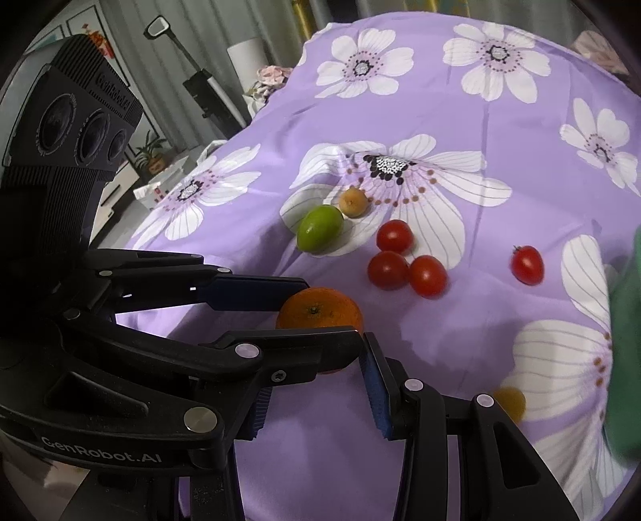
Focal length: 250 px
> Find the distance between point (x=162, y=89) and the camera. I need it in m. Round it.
About 1.27 m.
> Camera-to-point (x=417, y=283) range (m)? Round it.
About 0.15 m.
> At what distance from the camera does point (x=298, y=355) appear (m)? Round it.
About 0.07 m.
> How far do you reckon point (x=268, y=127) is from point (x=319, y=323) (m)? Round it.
About 0.45 m.
